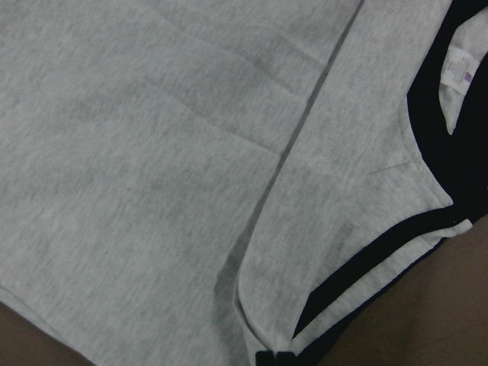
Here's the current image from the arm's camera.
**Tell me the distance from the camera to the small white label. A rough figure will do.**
0.21 m

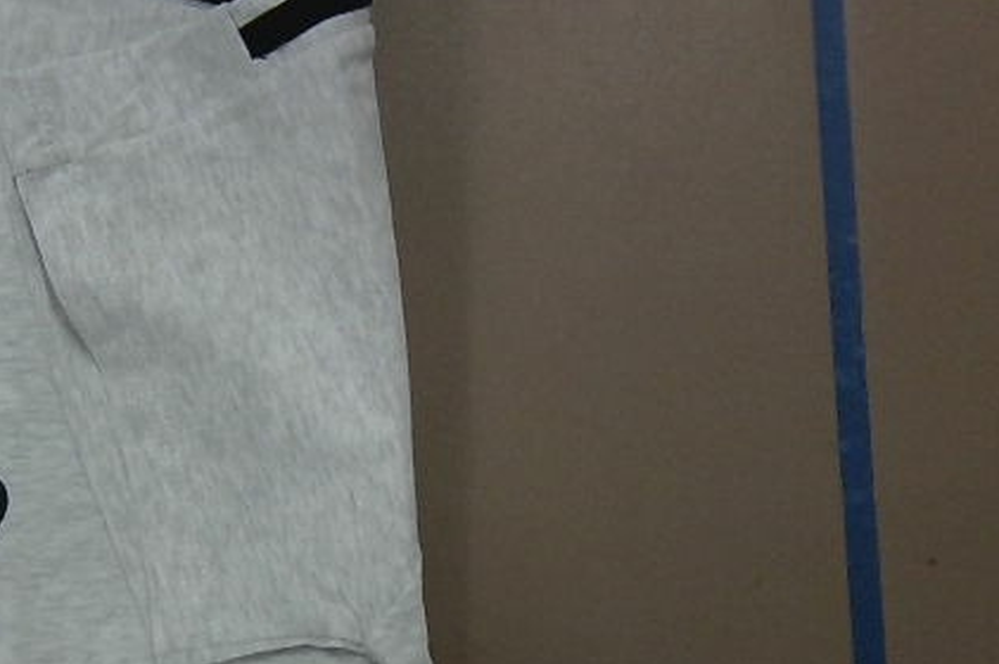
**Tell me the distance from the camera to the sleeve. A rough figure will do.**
0.36 m

